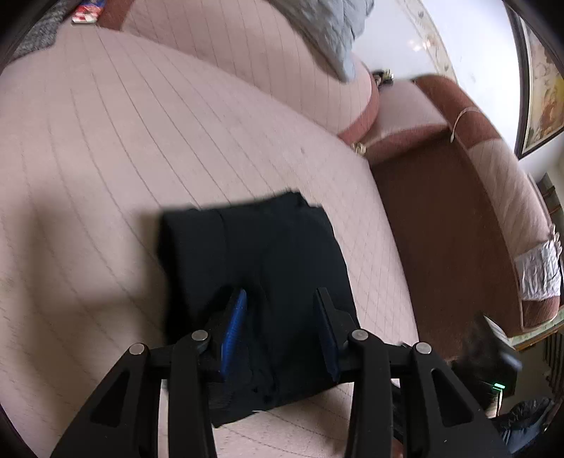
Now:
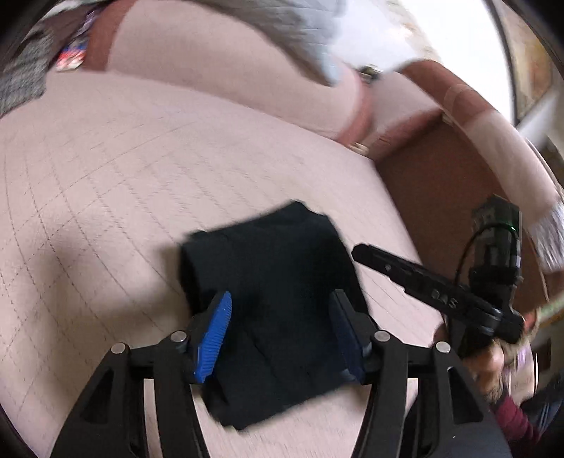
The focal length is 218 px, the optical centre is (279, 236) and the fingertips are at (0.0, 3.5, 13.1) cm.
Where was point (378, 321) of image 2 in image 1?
[360, 322]
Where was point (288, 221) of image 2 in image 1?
[284, 210]
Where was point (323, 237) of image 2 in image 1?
[318, 233]
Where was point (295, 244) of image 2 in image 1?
[289, 236]
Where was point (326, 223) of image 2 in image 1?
[321, 218]
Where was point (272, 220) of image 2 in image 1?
[268, 207]
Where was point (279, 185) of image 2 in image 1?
[279, 172]
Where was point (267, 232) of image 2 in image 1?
[262, 219]
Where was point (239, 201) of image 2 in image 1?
[236, 182]
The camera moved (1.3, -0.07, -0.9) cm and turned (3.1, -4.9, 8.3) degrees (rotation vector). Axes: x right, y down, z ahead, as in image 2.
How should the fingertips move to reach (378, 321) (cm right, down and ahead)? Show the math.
Same point in image 1: (360, 322)
Lens distortion: too large to triangulate
Estimated depth ≈ 28.4 cm
Right of the camera ≈ 14.7 cm
Down from the camera ≈ 12.8 cm
Offset = (right, down, depth) - fingertips = (14.7, 12.8, 28.4) - (0.0, 3.5, 13.1) = (14.7, 9.3, 15.3) cm
Between the fingers? no
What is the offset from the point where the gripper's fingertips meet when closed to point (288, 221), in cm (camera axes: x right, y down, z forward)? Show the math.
Same point in image 1: (284, 210)
Lens distortion: small
Corrected for the turn = (284, 210) rotated by (-3.1, 4.9, -8.3) degrees = (300, 220)
Shift in x = 300 - 288 = 12 px
Pixels from centre = 300 - 279 = 21 px
Depth = (focal length · move right - pixels from centre · move ahead) / shift = (218 · 1.3 - 21 · (-0.9)) / 12 = (283.4 - (-18.9)) / 12 = 302.3 / 12 = 25.2 cm
Right of the camera = (x - centre x) · depth / focal length = (288 - 279) · 25.2 / 218 = 1.0 cm
Down from the camera = (y - centre y) · depth / focal length = (221 - 236) · 25.2 / 218 = -1.7 cm
Offset = (right, down, depth) - fingertips = (1.0, -1.7, 25.2) - (0.0, 3.5, 13.1) = (1.0, -5.2, 12.1) cm
Between the fingers? no
